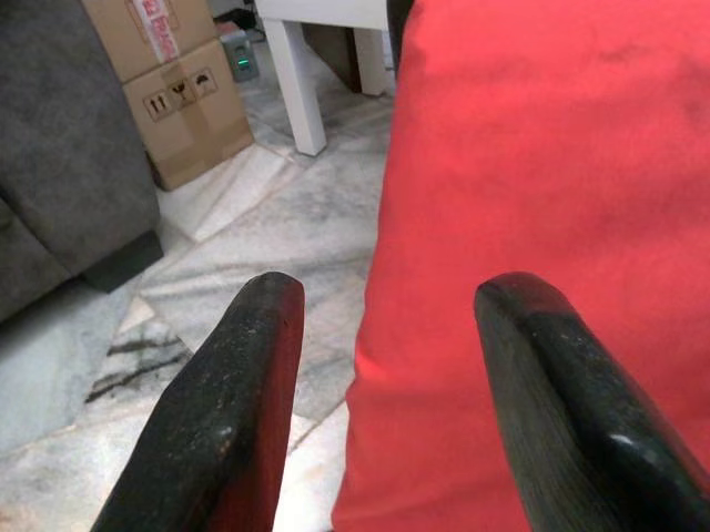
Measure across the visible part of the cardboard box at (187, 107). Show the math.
Real size ≈ 21.7 cm
Edges: (170, 63), (210, 168)
Size in the image = sqrt((210 - 170)^2 + (168 - 63)^2) = 112 px
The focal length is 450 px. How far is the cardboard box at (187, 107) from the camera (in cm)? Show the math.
Depth = focal length * real size / size in the image = 450 * 21.7 / 112 = 87.2 cm
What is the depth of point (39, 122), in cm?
56.6
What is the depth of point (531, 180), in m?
0.228
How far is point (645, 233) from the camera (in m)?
0.199
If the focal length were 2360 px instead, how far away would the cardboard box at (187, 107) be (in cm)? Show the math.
Depth = focal length * real size / size in the image = 2360 * 21.7 / 112 = 457.2 cm
